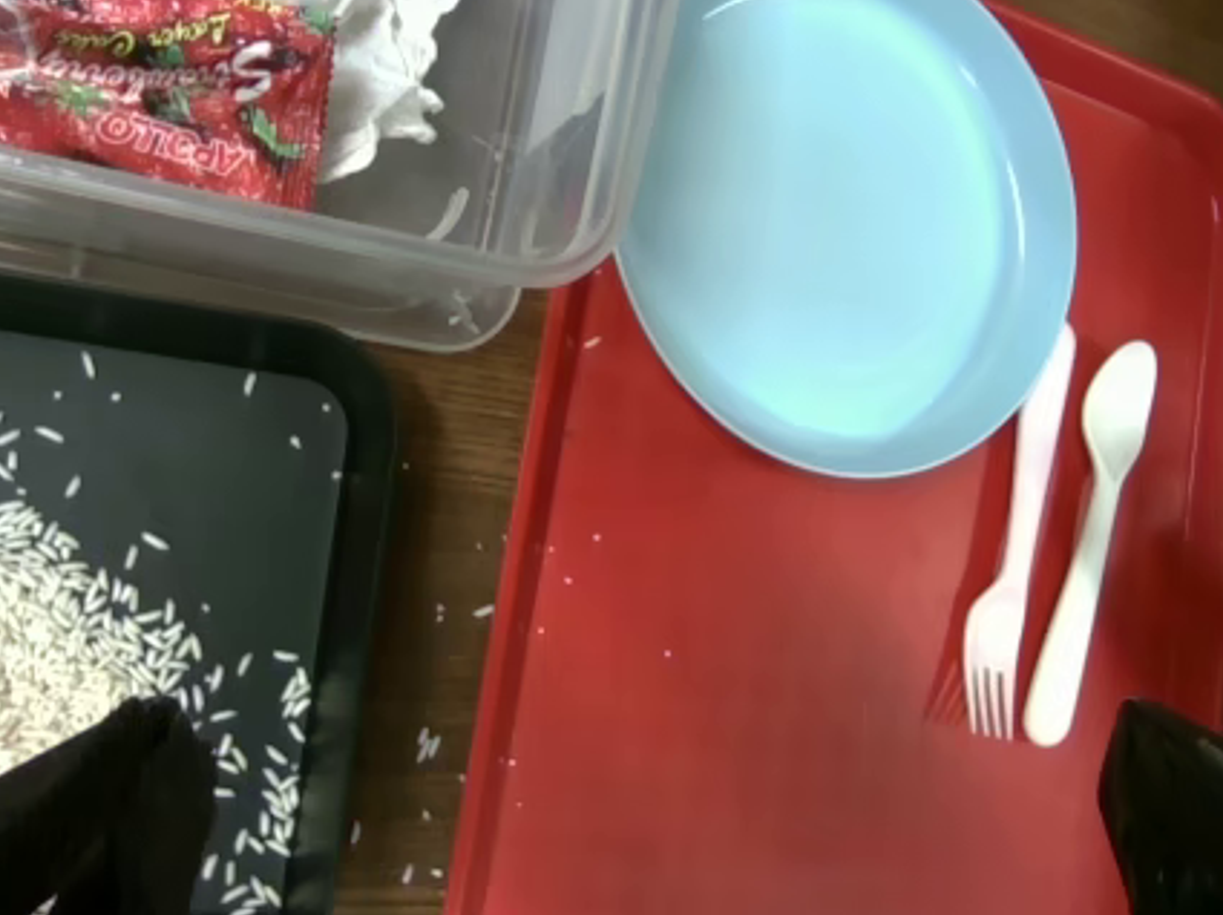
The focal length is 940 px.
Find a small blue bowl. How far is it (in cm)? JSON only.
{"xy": [850, 251], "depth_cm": 32.9}
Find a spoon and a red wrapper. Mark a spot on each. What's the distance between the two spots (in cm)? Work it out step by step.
Spoon: pixel (1120, 398), depth: about 36.2 cm
Red wrapper: pixel (148, 73), depth: about 22.0 cm
Difference across the image: about 31.0 cm
Depth difference = 36.2 - 22.0 = 14.2 cm
Total distance = sqrt(difference across the image^2 + depth difference^2) = sqrt(31.0^2 + 14.2^2) = 34.1 cm
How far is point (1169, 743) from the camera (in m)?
0.083
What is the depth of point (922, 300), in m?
0.338
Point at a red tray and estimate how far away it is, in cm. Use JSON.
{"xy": [735, 775], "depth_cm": 30.6}
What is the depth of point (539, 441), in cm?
28.1
